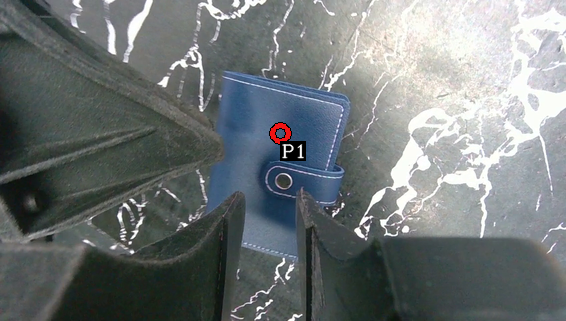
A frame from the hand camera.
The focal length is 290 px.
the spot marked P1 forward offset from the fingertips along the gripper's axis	3.5 cm
